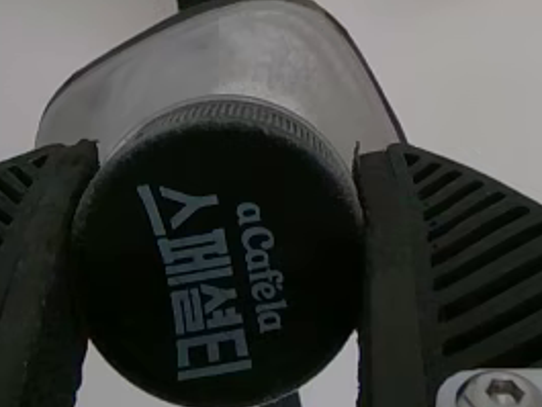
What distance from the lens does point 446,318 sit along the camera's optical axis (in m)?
0.085

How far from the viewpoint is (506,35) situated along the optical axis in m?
0.349

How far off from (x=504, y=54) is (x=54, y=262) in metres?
0.295

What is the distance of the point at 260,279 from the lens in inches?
3.98

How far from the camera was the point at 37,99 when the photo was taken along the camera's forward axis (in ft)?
1.151

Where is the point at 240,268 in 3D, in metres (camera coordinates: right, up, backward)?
(-0.004, -0.008, -0.100)

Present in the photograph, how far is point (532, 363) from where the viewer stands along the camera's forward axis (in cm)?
7.9

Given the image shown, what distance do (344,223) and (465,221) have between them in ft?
0.048

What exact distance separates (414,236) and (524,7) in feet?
0.934

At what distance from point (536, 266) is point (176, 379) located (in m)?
0.047

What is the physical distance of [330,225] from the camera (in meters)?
0.098

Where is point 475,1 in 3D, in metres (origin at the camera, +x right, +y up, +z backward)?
(0.091, 0.090, -0.348)

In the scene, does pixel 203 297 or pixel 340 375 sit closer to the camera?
pixel 203 297

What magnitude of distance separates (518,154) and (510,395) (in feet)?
0.994

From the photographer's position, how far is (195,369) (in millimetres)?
106

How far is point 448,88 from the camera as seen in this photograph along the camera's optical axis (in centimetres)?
35.1

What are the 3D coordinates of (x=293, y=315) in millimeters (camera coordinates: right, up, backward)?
(3, -14, -103)

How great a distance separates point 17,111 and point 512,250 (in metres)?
0.297

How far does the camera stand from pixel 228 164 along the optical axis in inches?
3.74
